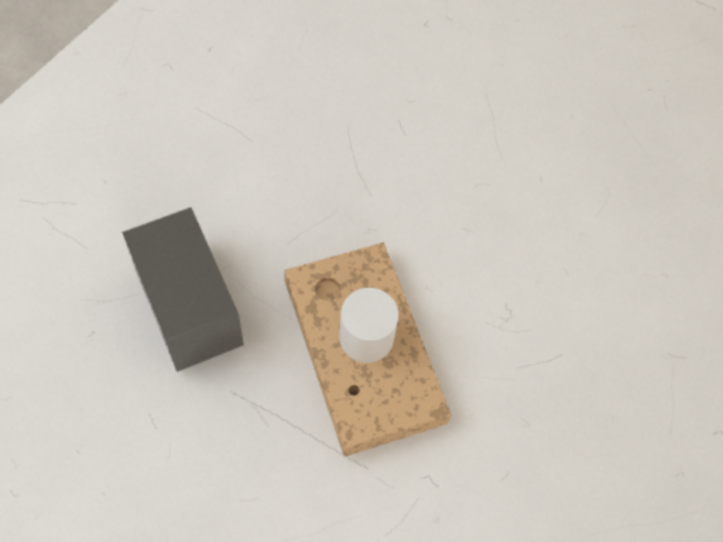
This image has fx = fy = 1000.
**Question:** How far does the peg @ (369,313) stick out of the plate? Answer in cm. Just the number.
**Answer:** 2.6

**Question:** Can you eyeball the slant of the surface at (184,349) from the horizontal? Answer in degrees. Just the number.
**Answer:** 90

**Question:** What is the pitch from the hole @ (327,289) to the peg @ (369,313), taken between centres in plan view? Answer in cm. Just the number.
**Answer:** 2.9

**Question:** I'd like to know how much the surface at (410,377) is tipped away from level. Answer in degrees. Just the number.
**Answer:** 0

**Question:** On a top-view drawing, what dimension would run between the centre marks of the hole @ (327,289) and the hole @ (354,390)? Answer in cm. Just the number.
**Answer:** 4.9

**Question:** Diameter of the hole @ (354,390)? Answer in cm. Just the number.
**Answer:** 0.5

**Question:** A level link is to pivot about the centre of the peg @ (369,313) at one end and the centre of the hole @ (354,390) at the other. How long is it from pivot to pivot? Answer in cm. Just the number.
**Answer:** 2.5

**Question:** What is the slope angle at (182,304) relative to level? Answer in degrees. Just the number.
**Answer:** 0

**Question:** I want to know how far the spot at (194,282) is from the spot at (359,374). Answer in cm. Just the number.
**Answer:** 8.1

